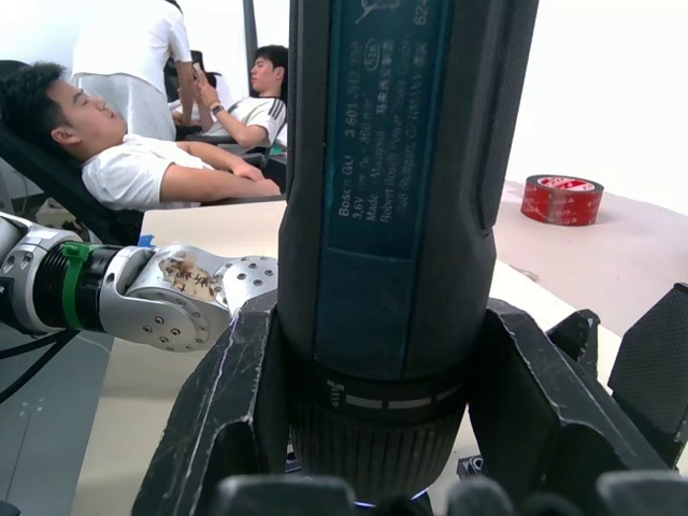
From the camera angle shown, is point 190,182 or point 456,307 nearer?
point 456,307

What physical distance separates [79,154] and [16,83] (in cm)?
19.1

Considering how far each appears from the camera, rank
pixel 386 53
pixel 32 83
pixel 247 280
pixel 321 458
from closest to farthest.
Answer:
pixel 386 53
pixel 321 458
pixel 247 280
pixel 32 83

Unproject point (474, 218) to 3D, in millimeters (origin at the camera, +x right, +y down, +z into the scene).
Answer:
(19, -5, 62)

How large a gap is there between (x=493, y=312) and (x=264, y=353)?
0.041 m

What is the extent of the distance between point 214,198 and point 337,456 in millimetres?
1024

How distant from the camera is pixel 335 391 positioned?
7.2 cm

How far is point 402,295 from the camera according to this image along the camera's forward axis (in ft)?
0.204

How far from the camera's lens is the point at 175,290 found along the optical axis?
260 millimetres

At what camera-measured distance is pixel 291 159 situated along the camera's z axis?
0.065 meters

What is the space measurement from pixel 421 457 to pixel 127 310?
24.1cm

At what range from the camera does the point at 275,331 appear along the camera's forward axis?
7.6 cm

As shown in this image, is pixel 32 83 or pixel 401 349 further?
pixel 32 83

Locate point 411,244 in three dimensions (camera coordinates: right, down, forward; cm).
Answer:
(0.9, -0.2, 6.0)

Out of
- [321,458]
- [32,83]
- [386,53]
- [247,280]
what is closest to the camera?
[386,53]

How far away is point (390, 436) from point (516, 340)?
0.027m

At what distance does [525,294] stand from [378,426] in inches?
14.93

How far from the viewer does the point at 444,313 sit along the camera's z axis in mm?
64

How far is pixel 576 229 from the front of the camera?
1.976 ft

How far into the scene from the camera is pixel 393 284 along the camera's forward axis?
0.062 metres

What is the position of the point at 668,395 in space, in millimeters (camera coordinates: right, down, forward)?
(116, 50, 150)

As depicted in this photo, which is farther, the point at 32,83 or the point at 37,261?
the point at 32,83

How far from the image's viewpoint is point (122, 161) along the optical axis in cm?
100.8
